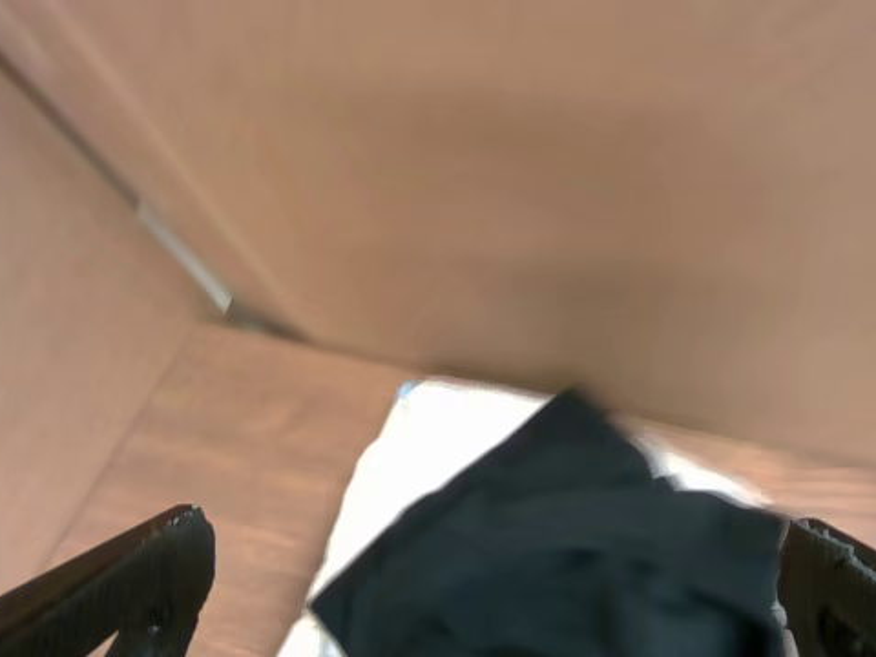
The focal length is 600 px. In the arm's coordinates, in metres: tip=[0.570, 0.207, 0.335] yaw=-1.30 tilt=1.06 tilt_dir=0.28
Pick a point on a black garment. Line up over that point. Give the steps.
Black garment: at (557, 559)
Going straight down, the gripper lands: below the picture
Gap right in the picture ≈ 0.027 m
Gap up in the picture ≈ 0.048 m
Picture right, in the arm's axes = (cos(yaw), sin(yaw)) = (cos(-1.30), sin(-1.30)) = (0.267, -0.964)
Picture up, in the arm's axes = (-sin(yaw), cos(yaw)) = (0.964, 0.267)
Move = gap right * picture right + gap up * picture up = 0.027 * (0.267, -0.964) + 0.048 * (0.964, 0.267) = (0.053, -0.013) m
New position = tip + move = (0.570, 0.207) + (0.053, -0.013) = (0.623, 0.194) m
Distance to move = sqrt(0.053^2 + (-0.013)^2) = 0.055 m
Already lined up (within 0.02 m)? 0.055 >= 0.02, so no
